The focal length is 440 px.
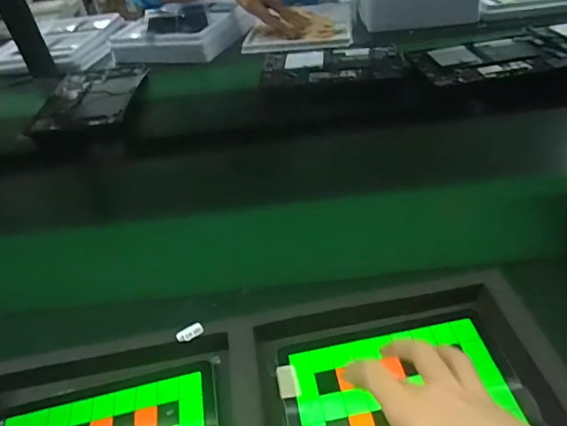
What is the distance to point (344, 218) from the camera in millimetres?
593

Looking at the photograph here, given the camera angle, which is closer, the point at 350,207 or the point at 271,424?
the point at 271,424

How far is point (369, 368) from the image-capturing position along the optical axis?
10.73 inches

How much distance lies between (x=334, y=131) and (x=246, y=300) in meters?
0.43

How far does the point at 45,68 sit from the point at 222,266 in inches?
26.09

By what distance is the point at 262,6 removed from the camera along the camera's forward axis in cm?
99.0

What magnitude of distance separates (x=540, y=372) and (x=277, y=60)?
72.2 centimetres

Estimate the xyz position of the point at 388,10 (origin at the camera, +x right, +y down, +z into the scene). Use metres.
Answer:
(0.229, -0.440, 0.955)

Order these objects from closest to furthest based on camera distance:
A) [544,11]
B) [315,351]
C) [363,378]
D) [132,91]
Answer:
[363,378] → [315,351] → [132,91] → [544,11]

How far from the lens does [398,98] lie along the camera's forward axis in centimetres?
74.9

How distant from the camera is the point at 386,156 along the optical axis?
0.77 metres

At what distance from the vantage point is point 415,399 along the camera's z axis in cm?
25.2

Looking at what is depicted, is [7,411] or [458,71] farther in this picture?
[458,71]

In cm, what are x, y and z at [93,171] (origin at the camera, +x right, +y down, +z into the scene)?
(-33.9, -7.4, 78.5)

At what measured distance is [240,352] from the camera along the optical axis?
332mm

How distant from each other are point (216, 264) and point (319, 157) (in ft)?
1.06

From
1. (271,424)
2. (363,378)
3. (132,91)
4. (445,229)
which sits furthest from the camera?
(132,91)

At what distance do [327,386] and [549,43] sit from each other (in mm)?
764

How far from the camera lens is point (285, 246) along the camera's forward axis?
1.940ft

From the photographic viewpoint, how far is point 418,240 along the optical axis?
565 mm

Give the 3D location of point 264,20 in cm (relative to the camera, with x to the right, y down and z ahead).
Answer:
(-4.3, -44.3, 101.0)

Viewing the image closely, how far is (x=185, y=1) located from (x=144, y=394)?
1006 mm

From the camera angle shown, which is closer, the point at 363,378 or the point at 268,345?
the point at 363,378
